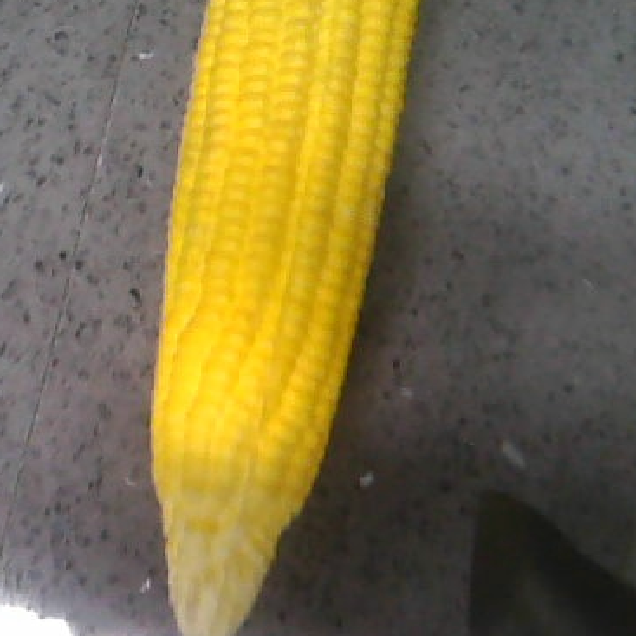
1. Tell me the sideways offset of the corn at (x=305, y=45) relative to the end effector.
18 millimeters to the right
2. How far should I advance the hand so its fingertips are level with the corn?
approximately 105 millimeters
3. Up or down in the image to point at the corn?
up
